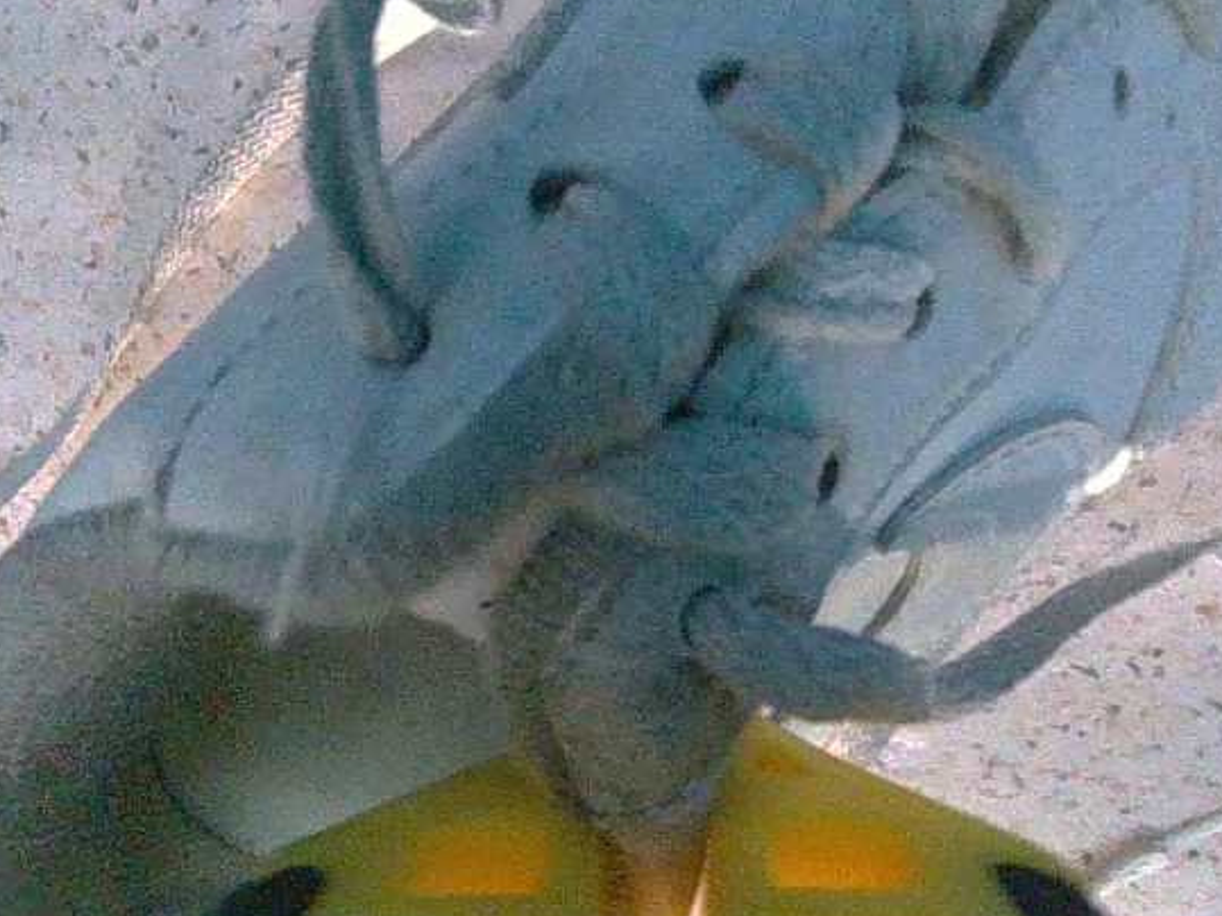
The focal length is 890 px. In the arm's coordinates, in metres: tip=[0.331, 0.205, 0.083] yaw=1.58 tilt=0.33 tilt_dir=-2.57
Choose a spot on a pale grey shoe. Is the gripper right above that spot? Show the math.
Pale grey shoe: at (742, 298)
Spot straight below the gripper: (719, 560)
Error right in the picture ≈ 0.009 m
Error up in the picture ≈ 0.050 m
Picture right, in the arm's axes = (cos(yaw), sin(yaw)) = (cos(1.58), sin(1.58)) = (-0.009, 1.000)
Picture up, in the arm's axes = (-sin(yaw), cos(yaw)) = (-1.000, -0.009)
Move = error right * picture right + error up * picture up = 0.009 * (-0.009, 1.000) + 0.050 * (-1.000, -0.009) = (-0.050, 0.009) m
Goal = tip + move = (0.331, 0.205) + (-0.050, 0.009) = (0.281, 0.214) m
Distance to move = sqrt((-0.050)^2 + 0.009^2) = 0.051 m
Lined up (within 0.02 m)? 0.051 >= 0.02, so no
